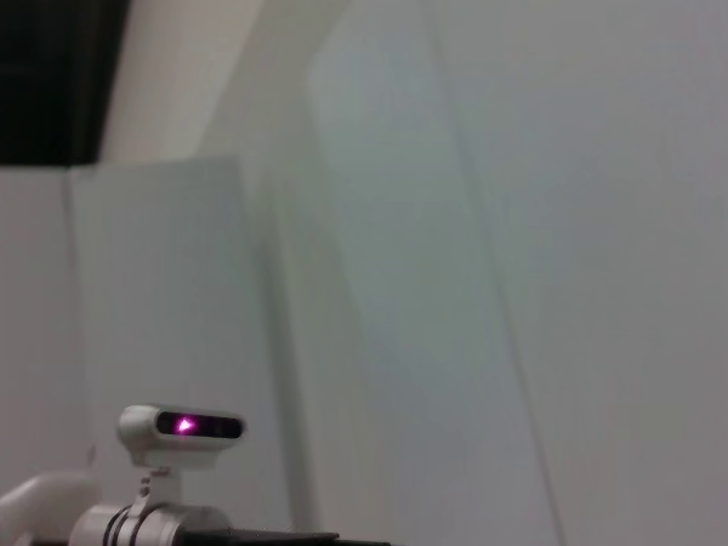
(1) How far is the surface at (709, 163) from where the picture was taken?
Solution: About 59.0 centimetres from the camera.
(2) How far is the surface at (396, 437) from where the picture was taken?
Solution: About 104.6 centimetres from the camera.
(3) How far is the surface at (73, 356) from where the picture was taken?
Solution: About 147.1 centimetres from the camera.
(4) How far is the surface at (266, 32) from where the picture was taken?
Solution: About 151.5 centimetres from the camera.
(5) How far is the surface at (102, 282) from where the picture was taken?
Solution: About 151.9 centimetres from the camera.
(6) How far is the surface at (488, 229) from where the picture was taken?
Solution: About 84.2 centimetres from the camera.
